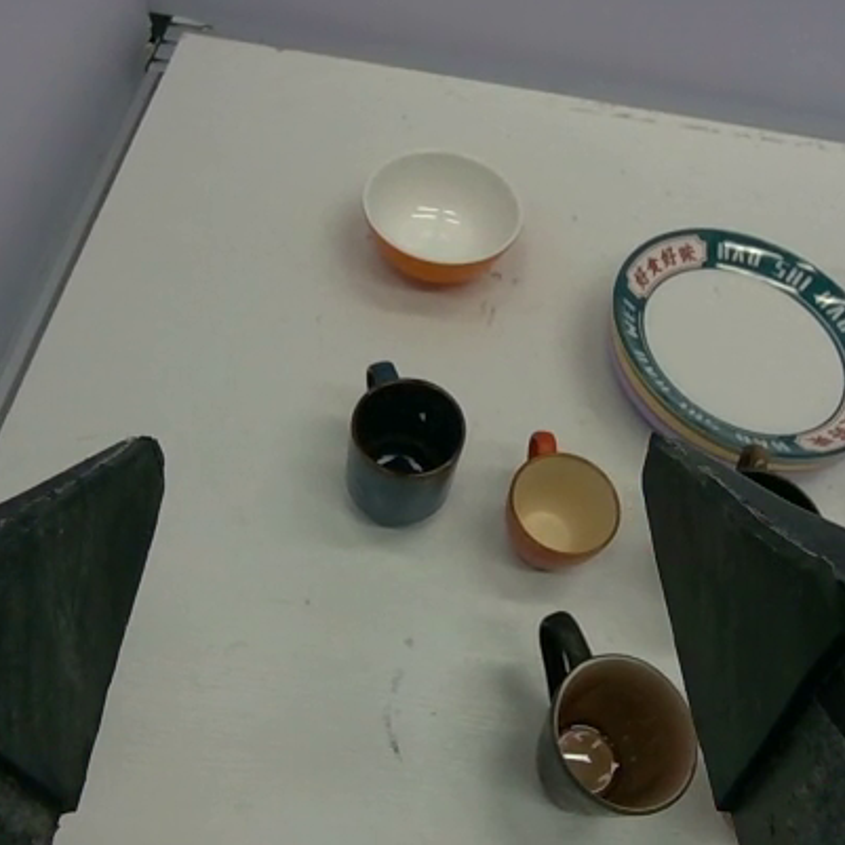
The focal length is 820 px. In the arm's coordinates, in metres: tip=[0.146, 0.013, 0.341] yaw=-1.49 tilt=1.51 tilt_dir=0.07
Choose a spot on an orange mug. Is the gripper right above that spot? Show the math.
Orange mug: at (561, 498)
Where the gripper would land: (336, 809)
Gap right in the image ≈ 0.121 m
Gap up in the image ≈ 0.162 m
Image right, in the arm's axes = (cos(yaw), sin(yaw)) = (cos(-1.49), sin(-1.49)) = (0.081, -0.997)
Image up, in the arm's axes = (-sin(yaw), cos(yaw)) = (0.997, 0.081)
Move = gap right × image right + gap up × image up = 0.121 × (0.081, -0.997) + 0.162 × (0.997, 0.081) = (0.171, -0.108) m
Goal = tip + move = (0.146, 0.013) + (0.171, -0.108) = (0.317, -0.095) m
Length of the move = √(0.171² + (-0.108)²) = 0.202 m
Lined up (within 0.02 m)? 0.202 ≥ 0.02, so no
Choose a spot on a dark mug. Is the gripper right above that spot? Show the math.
Dark mug: at (407, 439)
Where the gripper would land: (336, 809)
Gap right in the image ≈ 0.029 m
Gap up in the image ≈ 0.196 m
Image right, in the arm's axes = (cos(yaw), sin(yaw)) = (cos(-1.49), sin(-1.49)) = (0.081, -0.997)
Image up, in the arm's axes = (-sin(yaw), cos(yaw)) = (0.997, 0.081)
Move = gap right × image right + gap up × image up = 0.029 × (0.081, -0.997) + 0.196 × (0.997, 0.081) = (0.198, -0.013) m
Goal = tip + move = (0.146, 0.013) + (0.198, -0.013) = (0.344, 0.000) m
Length of the move = √(0.198² + (-0.013)²) = 0.198 m
Lined up (within 0.02 m)? 0.198 ≥ 0.02, so no
